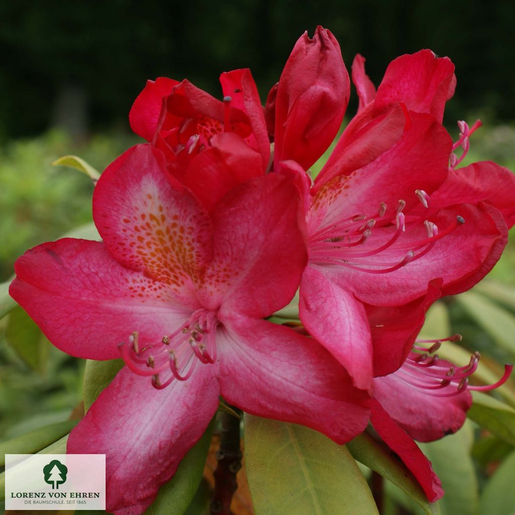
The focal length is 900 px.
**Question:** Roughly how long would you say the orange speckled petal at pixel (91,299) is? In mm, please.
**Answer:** 39 millimetres

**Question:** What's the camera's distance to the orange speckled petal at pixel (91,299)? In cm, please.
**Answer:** 20.7 centimetres

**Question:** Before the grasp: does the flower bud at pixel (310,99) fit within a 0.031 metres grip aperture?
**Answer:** Yes

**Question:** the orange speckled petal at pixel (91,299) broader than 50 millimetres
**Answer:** No

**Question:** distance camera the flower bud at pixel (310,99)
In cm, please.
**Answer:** 21.1 centimetres

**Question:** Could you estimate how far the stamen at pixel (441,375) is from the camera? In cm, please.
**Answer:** 23.3 centimetres

